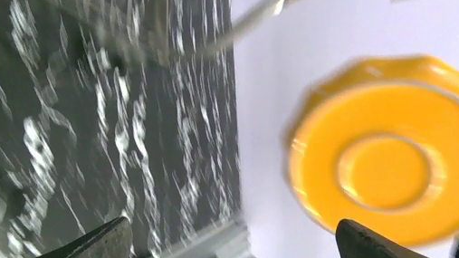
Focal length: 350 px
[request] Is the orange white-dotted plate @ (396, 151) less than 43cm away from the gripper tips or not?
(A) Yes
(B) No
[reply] A
